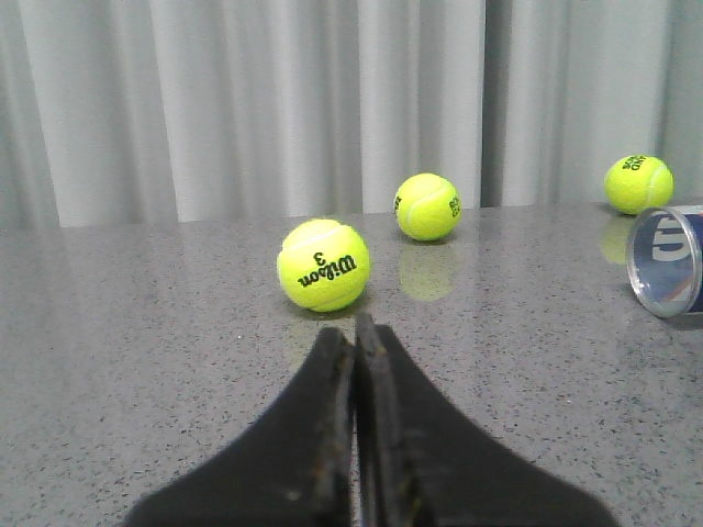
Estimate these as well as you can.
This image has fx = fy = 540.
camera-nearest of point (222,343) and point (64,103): Point (222,343)
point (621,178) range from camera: 58.7 cm
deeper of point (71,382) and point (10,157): Point (10,157)
